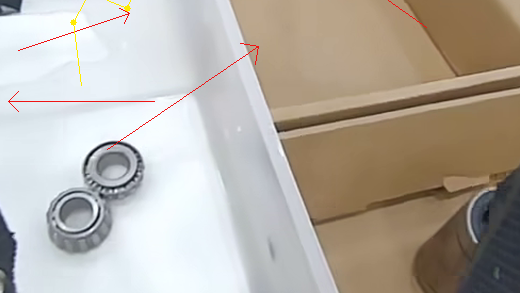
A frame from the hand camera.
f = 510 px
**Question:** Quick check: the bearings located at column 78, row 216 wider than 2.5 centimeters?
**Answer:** yep

